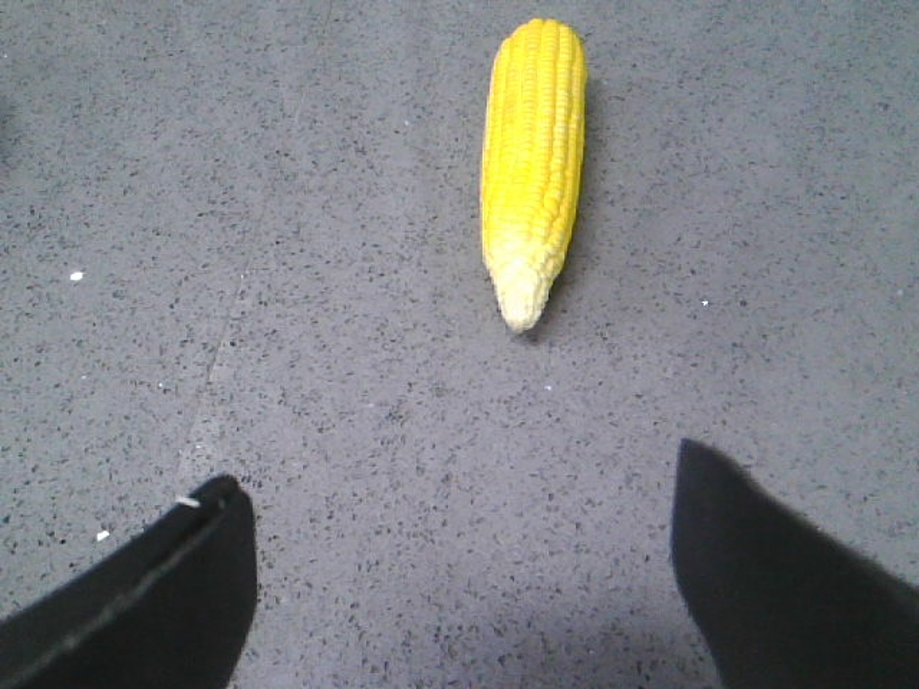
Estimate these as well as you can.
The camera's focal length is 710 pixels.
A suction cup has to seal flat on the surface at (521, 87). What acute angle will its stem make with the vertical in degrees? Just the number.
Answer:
16
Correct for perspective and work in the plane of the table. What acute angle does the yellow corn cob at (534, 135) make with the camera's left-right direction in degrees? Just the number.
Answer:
84
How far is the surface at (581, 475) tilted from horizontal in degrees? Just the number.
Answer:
0
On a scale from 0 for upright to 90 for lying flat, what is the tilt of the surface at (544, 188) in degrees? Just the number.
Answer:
73
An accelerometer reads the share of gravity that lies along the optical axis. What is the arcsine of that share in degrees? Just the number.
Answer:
58
